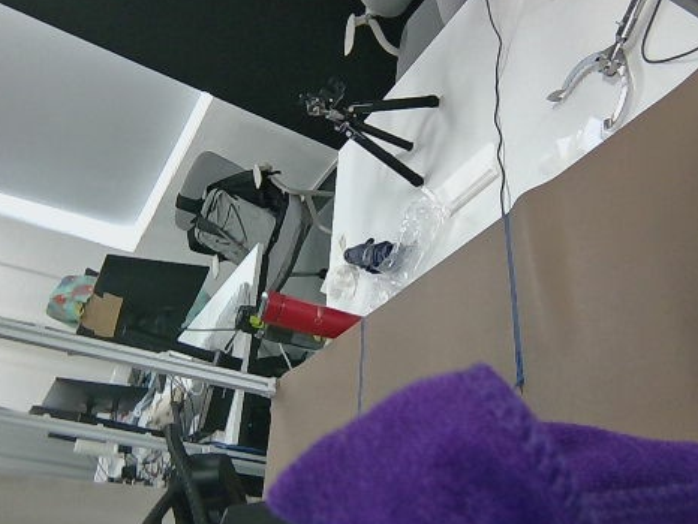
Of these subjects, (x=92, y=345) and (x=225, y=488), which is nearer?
(x=225, y=488)

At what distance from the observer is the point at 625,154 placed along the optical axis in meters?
0.758

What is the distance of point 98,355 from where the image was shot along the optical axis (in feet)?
4.622

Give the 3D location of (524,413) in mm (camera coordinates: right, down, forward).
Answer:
(38, 33, 149)

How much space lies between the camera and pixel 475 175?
1.237 metres

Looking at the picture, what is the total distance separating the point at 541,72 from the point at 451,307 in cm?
44.3

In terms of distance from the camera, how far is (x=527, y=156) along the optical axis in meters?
1.109

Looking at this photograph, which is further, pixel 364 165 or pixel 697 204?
pixel 364 165

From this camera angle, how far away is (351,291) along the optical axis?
1.567m

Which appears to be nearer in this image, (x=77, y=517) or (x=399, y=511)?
(x=399, y=511)

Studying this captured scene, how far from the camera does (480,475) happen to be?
14.3 centimetres

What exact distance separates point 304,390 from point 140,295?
3.510 ft

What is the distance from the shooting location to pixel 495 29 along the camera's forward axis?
132.1 centimetres

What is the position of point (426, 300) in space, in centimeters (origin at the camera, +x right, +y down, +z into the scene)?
(12.0, 5.9, 107.1)

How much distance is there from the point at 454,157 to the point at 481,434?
1217mm

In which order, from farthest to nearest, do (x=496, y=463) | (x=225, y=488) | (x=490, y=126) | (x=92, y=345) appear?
1. (x=92, y=345)
2. (x=490, y=126)
3. (x=225, y=488)
4. (x=496, y=463)

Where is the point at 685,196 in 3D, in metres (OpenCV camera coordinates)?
(0.331, -0.064, 0.668)

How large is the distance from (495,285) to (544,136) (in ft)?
0.998

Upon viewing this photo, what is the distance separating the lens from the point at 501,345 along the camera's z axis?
0.871 metres

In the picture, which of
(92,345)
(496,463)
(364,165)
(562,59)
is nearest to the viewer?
(496,463)

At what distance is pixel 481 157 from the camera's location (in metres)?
1.232

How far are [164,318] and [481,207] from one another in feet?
4.835
